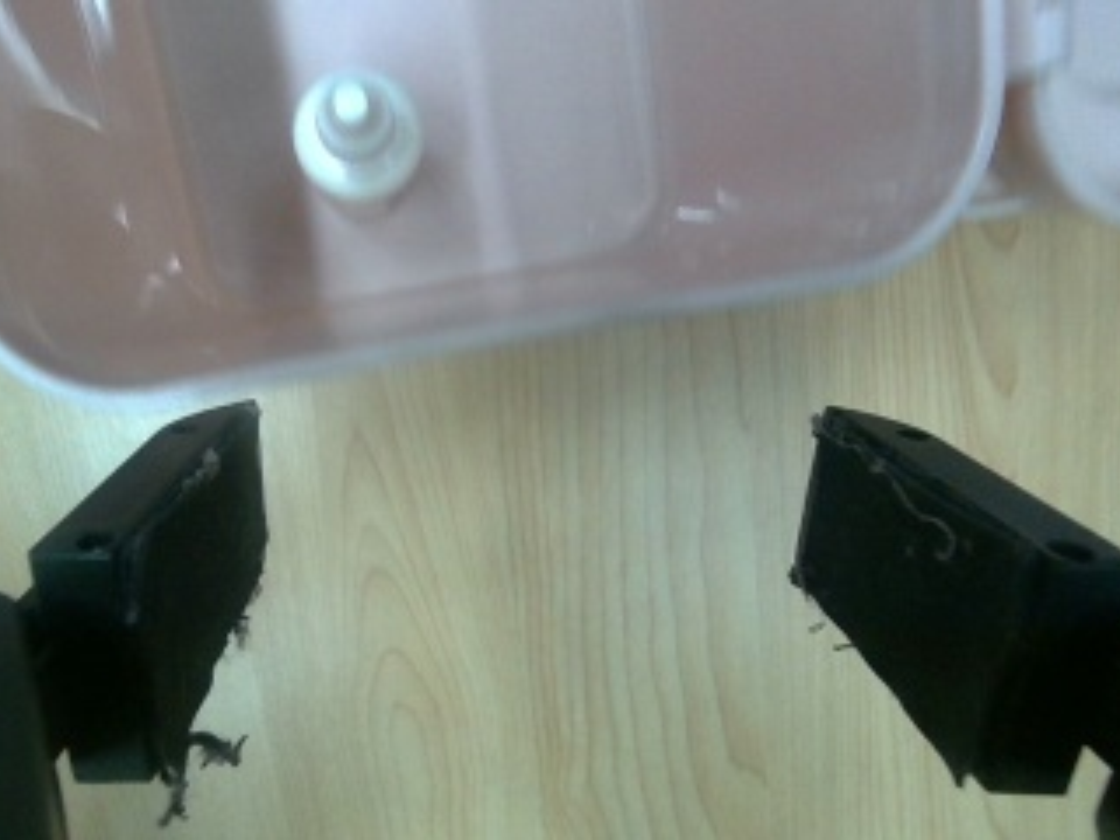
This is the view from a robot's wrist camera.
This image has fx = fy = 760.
<question>Do you know how wide the small white bottle is? No need to be exact.</question>
<answer>~4 centimeters</answer>
<question>Depth estimate for the small white bottle, please. No need to be exact.</question>
<answer>~23 centimeters</answer>
